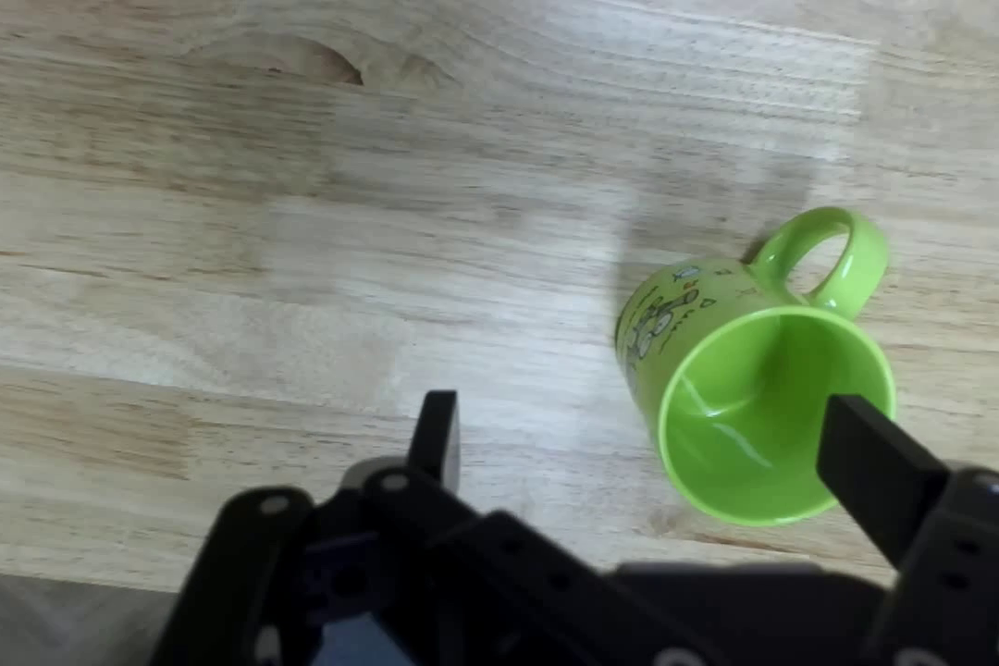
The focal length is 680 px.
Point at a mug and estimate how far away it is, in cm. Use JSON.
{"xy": [741, 350], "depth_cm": 32.5}
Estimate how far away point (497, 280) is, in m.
0.322
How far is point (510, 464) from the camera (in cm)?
35.1
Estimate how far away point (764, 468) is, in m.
0.284
